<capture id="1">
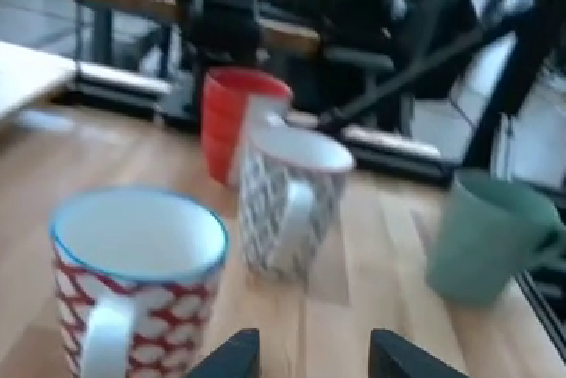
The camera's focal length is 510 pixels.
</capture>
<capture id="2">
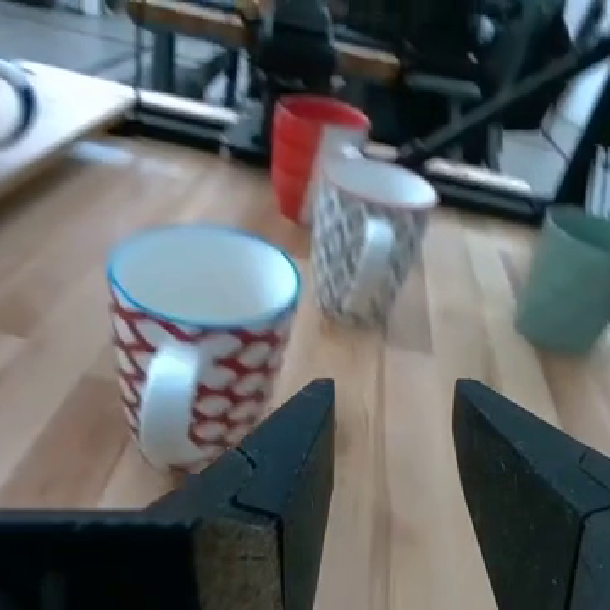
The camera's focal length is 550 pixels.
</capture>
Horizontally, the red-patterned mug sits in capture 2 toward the left.
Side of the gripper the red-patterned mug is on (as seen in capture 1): left
